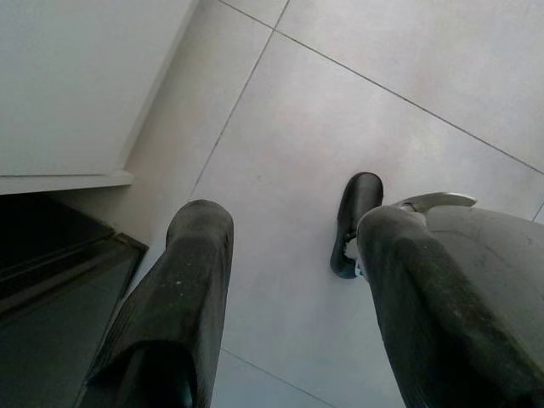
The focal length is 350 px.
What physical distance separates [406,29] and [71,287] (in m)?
0.645

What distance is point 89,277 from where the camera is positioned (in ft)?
1.502

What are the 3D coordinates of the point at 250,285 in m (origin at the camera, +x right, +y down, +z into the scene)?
(-0.045, 0.150, 0.635)

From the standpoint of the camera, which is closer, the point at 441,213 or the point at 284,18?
the point at 441,213

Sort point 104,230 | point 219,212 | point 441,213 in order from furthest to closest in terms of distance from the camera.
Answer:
point 104,230
point 441,213
point 219,212

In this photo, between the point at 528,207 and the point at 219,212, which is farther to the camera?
the point at 528,207

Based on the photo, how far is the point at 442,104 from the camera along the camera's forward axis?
0.602 meters

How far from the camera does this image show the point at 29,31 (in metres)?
0.285

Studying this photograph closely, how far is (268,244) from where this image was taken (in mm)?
628

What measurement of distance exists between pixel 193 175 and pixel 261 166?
0.123m

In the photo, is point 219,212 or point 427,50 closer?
point 219,212

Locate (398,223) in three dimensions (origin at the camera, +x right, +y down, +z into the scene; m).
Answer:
(0.031, 0.005, 0.086)

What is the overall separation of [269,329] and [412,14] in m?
0.612

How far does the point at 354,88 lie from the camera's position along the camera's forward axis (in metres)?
0.606

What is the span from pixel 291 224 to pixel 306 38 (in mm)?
328

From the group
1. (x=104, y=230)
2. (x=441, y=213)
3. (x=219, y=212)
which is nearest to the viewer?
(x=219, y=212)

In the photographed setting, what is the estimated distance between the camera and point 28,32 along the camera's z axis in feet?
0.935

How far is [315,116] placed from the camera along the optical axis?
61.4 cm

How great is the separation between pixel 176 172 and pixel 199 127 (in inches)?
3.57

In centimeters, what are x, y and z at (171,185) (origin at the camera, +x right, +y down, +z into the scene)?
(-18.7, -3.2, 62.5)

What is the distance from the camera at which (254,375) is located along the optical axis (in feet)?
2.128

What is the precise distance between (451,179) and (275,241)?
331 millimetres

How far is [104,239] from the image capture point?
1.858ft
